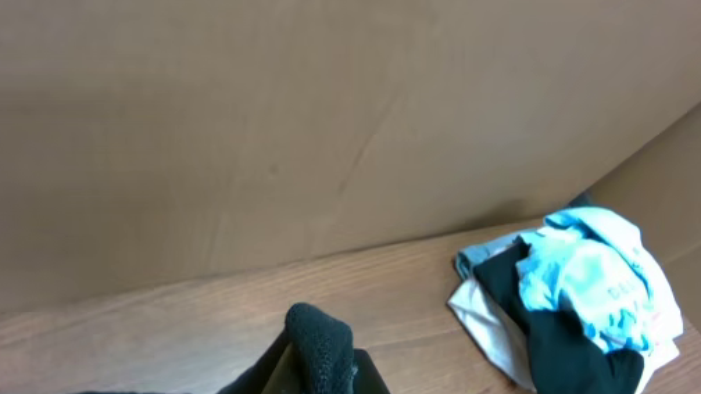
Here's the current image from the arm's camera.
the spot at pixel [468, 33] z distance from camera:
16 in
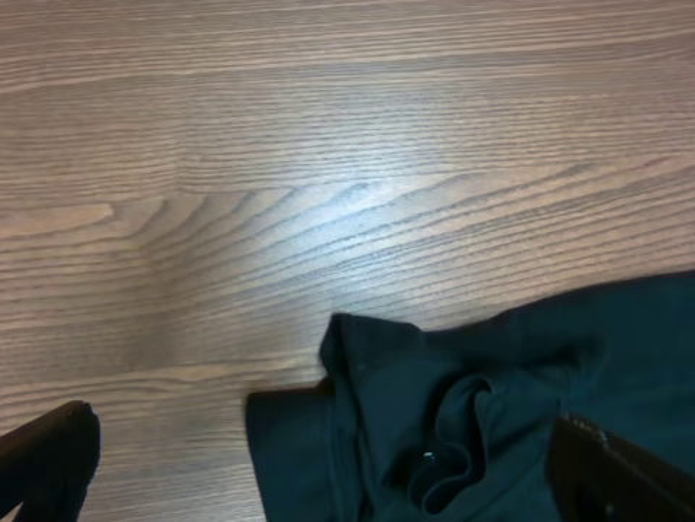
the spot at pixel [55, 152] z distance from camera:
13 in
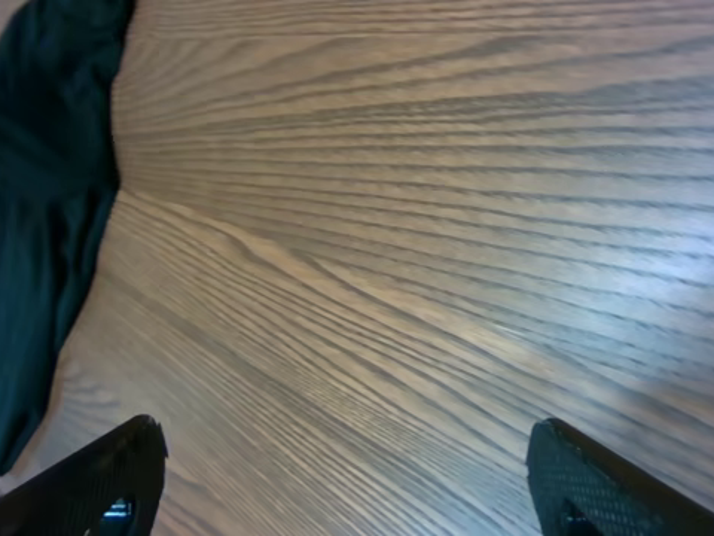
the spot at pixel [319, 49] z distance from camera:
11 in
